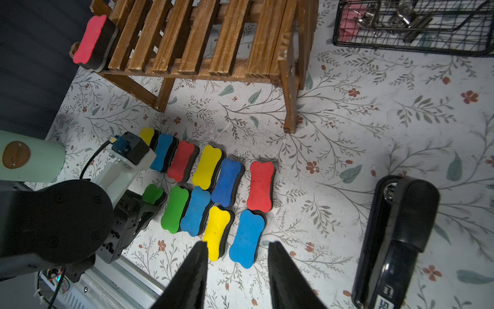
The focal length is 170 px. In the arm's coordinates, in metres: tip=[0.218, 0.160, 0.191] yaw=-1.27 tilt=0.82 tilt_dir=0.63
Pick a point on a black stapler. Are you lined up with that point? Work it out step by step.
Black stapler: pixel (395, 241)
Going straight down, the gripper lands at: (279, 224)
Offset right in the image ≈ 0.121 m
Offset up in the image ≈ -0.008 m
Image right, in the arm's axes = (cos(yaw), sin(yaw)) = (cos(-1.27), sin(-1.27)) = (0.296, -0.955)
Image up, in the arm's axes = (-sin(yaw), cos(yaw)) = (0.955, 0.296)
Move = offset right × image right + offset up × image up = 0.121 × (0.296, -0.955) + (-0.008) × (0.955, 0.296) = (0.028, -0.118) m
Goal = tip + move = (0.218, 0.160) + (0.028, -0.118) = (0.246, 0.042) m
Length of the move = √(0.028² + (-0.118)²) = 0.121 m
Lined up (within 0.02 m)? 0.121 ≥ 0.02, so no
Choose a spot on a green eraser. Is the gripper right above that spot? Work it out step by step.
Green eraser: pixel (152, 193)
Going straight down, the gripper lands at: (279, 224)
Offset right in the image ≈ -0.230 m
Offset up in the image ≈ 0.044 m
Image right, in the arm's axes = (cos(yaw), sin(yaw)) = (cos(-1.27), sin(-1.27)) = (0.296, -0.955)
Image up, in the arm's axes = (-sin(yaw), cos(yaw)) = (0.955, 0.296)
Move = offset right × image right + offset up × image up = -0.230 × (0.296, -0.955) + 0.044 × (0.955, 0.296) = (-0.026, 0.233) m
Goal = tip + move = (0.218, 0.160) + (-0.026, 0.233) = (0.192, 0.393) m
Length of the move = √((-0.026)² + 0.233²) = 0.234 m
Lined up (within 0.02 m)? 0.234 ≥ 0.02, so no
